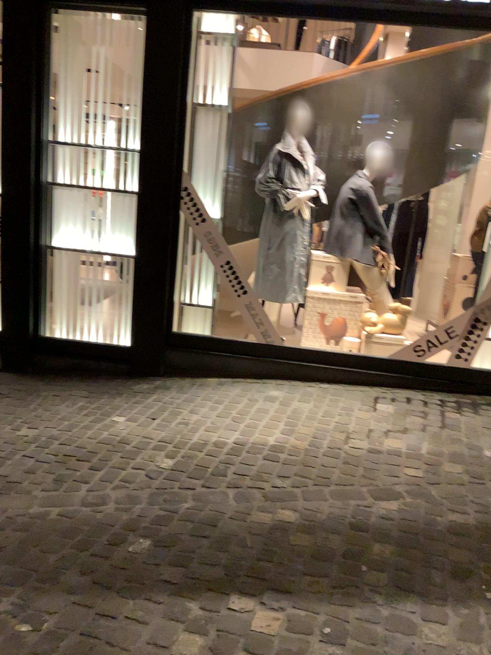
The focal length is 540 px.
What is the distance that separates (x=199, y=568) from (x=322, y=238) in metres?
3.02

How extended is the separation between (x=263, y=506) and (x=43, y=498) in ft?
3.29

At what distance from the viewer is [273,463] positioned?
9.34 ft

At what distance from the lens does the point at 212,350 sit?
13.6 ft

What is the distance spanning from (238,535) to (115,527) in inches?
20.3

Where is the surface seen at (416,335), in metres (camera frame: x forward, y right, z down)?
(4.05, 1.28, 0.11)

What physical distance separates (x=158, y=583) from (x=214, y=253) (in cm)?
251

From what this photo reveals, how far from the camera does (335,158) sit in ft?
15.0

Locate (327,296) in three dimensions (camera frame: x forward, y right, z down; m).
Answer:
(4.37, 0.66, -0.19)

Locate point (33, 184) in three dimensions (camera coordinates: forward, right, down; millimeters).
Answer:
(4062, -1576, -1014)

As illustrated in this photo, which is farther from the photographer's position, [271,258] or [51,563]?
[271,258]

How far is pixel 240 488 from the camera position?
2.59 metres

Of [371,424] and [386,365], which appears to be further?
[386,365]

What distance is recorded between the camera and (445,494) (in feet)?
8.36

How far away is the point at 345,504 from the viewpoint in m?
2.46

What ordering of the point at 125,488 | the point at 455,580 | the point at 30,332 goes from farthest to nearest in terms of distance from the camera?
1. the point at 30,332
2. the point at 125,488
3. the point at 455,580

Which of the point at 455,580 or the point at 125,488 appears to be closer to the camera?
the point at 455,580

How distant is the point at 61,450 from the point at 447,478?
2019mm

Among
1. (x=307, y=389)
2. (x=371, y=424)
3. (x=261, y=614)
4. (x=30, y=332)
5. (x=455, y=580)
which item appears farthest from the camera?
(x=30, y=332)

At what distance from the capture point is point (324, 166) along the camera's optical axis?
15.0 feet

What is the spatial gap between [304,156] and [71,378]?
2469 mm

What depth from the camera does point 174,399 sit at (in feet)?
11.9

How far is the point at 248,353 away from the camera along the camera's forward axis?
4.16m
